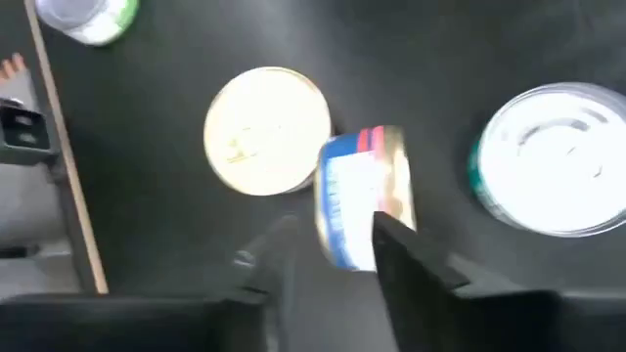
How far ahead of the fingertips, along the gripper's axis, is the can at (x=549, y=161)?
8.1 cm.
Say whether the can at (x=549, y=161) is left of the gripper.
No.
